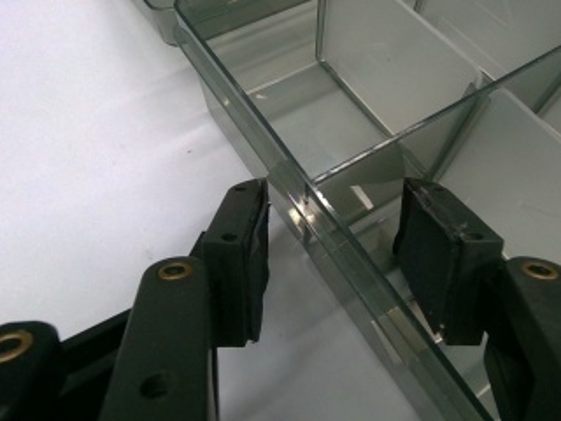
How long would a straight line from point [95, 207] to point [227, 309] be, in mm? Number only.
70
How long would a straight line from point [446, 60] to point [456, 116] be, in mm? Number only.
15
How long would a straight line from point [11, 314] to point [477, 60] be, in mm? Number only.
171
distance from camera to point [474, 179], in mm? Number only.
99
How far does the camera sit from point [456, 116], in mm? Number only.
85
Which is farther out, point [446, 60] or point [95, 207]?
point [95, 207]
